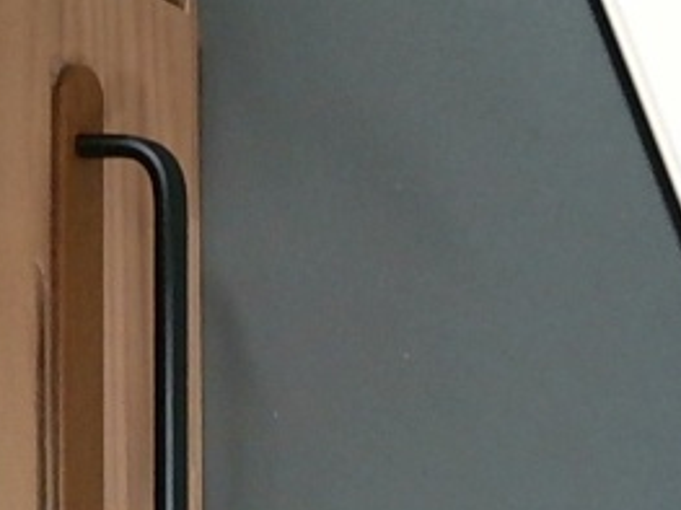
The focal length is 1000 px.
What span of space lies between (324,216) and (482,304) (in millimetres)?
73

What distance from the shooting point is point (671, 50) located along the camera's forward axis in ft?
1.28

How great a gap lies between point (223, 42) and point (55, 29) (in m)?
0.15

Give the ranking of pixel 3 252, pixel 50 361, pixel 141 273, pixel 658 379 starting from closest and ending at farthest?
pixel 3 252 < pixel 50 361 < pixel 141 273 < pixel 658 379

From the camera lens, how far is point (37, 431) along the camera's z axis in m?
0.26

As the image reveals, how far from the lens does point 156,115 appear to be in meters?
0.36

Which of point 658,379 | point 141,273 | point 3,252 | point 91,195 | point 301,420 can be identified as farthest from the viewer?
point 301,420

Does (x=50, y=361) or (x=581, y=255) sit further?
(x=581, y=255)

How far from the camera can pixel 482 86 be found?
405 mm

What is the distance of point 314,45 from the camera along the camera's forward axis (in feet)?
1.36

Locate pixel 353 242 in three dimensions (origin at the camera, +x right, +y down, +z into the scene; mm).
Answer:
(4, -6, 417)

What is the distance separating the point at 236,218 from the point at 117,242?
0.12 meters

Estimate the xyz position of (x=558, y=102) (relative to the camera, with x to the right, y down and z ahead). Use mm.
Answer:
(84, -60, 400)

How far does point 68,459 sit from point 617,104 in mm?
246

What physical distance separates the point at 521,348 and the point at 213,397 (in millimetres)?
130

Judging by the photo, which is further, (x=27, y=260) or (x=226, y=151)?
(x=226, y=151)

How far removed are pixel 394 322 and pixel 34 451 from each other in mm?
189

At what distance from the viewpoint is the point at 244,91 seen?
0.42m

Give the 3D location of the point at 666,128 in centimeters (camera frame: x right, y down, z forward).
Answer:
(12.2, -4.9, 39.3)

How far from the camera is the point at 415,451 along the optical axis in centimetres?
41.7

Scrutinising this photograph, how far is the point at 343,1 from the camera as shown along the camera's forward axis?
412mm

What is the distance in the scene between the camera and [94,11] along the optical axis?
11.81 inches

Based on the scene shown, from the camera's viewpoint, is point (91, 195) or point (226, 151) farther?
point (226, 151)
